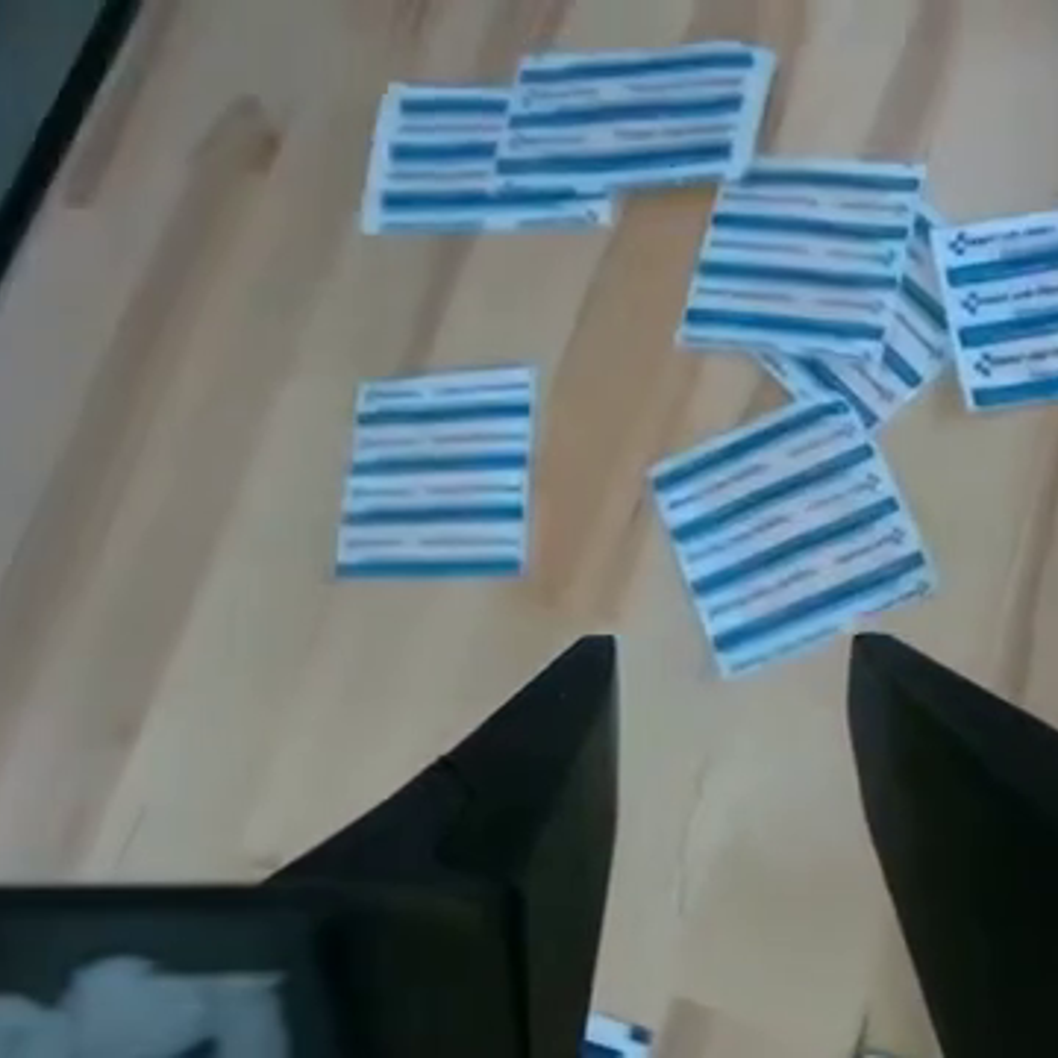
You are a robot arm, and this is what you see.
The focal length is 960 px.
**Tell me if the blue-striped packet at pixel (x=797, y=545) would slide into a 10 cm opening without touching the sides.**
yes

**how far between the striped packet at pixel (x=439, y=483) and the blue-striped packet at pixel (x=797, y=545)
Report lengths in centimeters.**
10.8 cm

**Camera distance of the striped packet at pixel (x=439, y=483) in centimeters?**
28.6 cm

